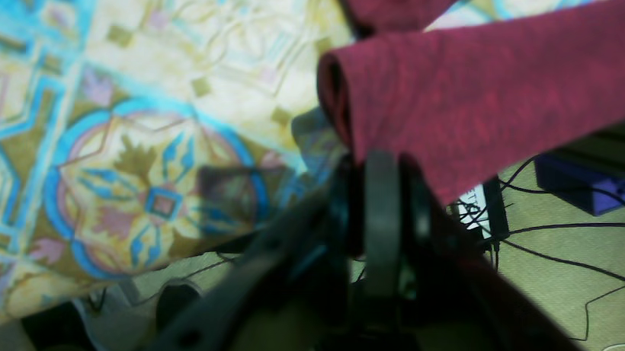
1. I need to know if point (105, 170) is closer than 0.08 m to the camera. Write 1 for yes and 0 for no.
0
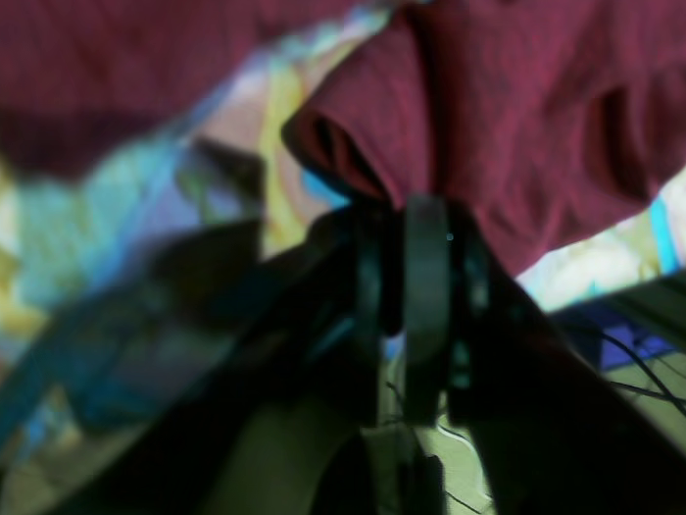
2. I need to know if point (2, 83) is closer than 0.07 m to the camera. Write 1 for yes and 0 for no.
0
